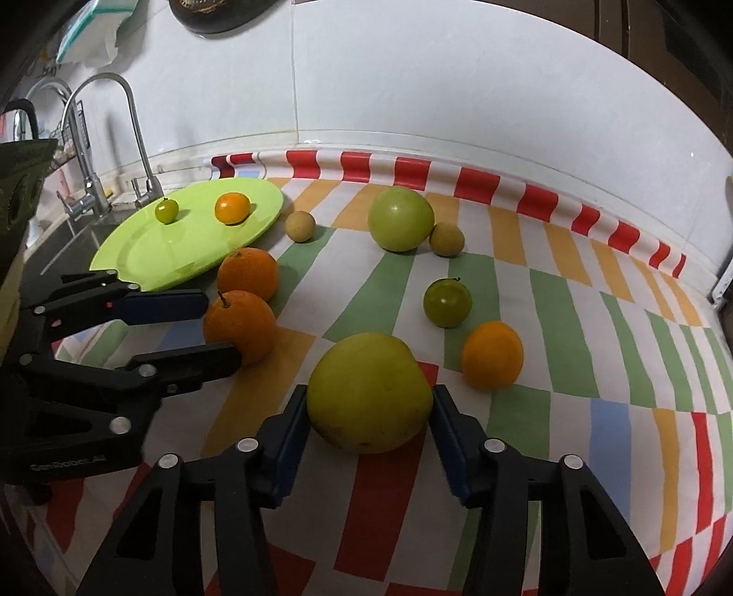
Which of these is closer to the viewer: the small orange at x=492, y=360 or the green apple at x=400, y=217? the small orange
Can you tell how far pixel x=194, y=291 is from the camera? ~13.7 cm
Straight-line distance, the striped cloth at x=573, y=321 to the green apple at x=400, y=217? ~14.7 cm
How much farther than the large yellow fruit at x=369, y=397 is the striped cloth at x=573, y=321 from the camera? ~7.7 cm
